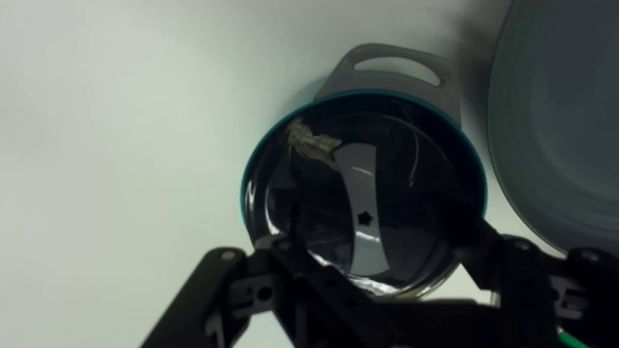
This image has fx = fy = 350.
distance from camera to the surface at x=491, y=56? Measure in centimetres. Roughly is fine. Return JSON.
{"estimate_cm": 22}

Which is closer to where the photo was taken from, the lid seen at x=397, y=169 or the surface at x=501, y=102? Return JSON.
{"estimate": "lid seen at x=397, y=169"}

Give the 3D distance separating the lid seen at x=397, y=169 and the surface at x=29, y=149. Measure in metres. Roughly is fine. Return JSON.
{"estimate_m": 0.26}

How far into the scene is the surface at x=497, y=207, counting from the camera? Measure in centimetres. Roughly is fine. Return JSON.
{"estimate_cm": 26}

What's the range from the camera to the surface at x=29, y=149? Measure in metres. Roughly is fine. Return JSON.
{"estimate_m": 0.25}

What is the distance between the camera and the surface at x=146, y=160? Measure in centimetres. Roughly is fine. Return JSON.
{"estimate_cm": 25}

